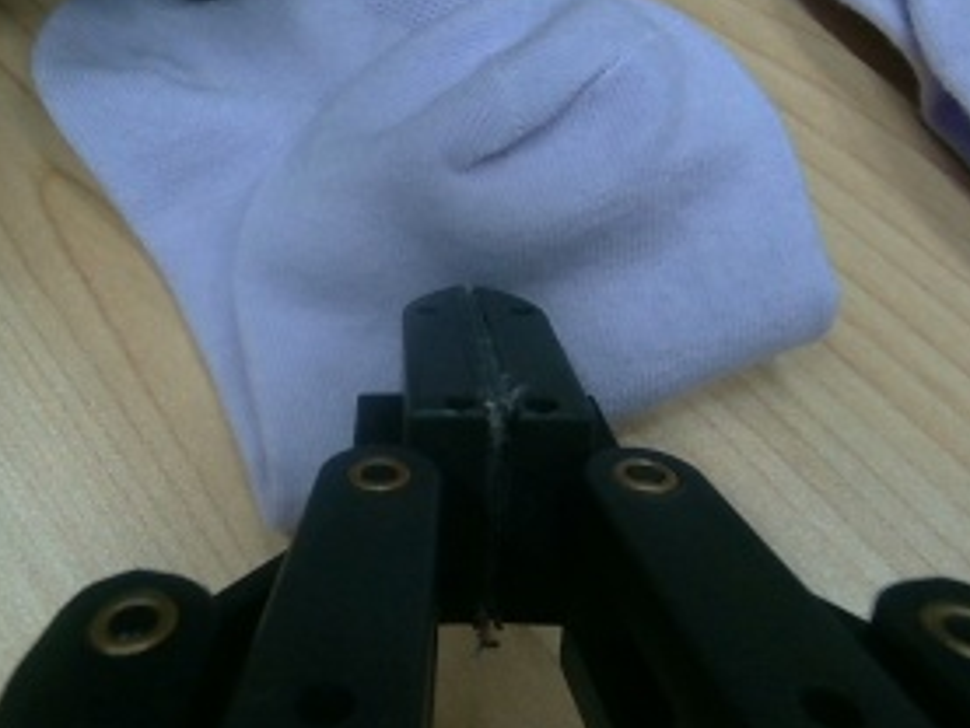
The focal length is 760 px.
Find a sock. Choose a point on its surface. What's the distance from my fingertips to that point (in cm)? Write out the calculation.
Where the fingertips would meet: at (450, 380), depth ≈ 11.2 cm
Sock: at (544, 159), depth ≈ 8.8 cm
Ahead = object depth - fingertip depth = 8.8 - 11.2 = -2.4 cm
Right of the fingertips ≈ 0.9 cm
Down from the fingertips ≈ -2.7 cm
Distance = √(ahead² + right² + down²) = √((-2.4)² + 0.9² + (-2.7)²) = 3.7 cm
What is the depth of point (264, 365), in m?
0.10
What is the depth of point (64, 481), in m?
0.11
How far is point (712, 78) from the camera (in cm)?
9.2
